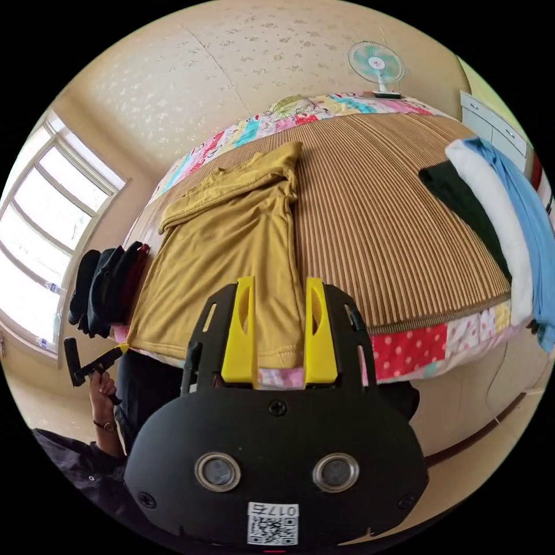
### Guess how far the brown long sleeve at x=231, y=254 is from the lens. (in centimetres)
33.0 cm from the camera.

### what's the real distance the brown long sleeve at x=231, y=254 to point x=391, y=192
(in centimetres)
Approximately 36.2 cm.

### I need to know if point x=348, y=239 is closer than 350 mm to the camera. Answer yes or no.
Yes.

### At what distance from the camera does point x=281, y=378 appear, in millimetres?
220 mm or so.

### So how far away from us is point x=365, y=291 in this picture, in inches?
Point x=365, y=291 sits about 8.4 in away.

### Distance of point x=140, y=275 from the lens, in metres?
Looks like 0.547 m.

